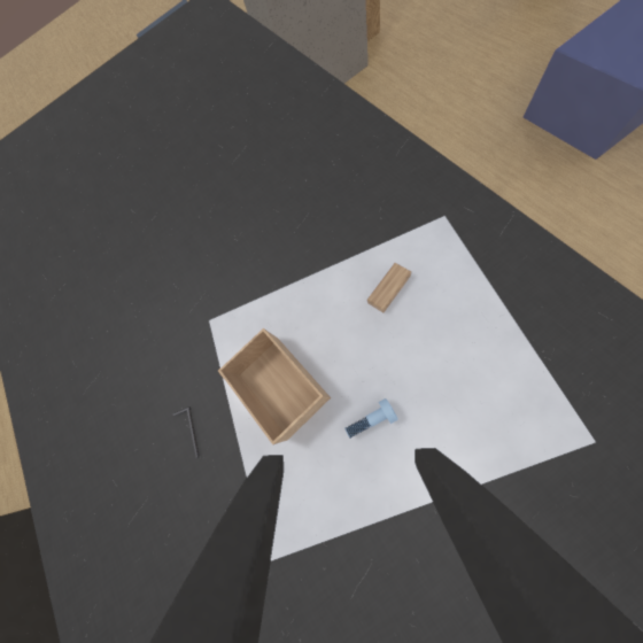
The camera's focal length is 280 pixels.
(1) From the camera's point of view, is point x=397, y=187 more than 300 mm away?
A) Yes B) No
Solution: A)
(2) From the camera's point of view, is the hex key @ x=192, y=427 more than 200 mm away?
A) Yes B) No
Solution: A)
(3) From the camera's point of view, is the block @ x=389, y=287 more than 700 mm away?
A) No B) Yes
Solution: A)
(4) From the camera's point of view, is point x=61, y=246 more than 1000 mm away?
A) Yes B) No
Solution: B)
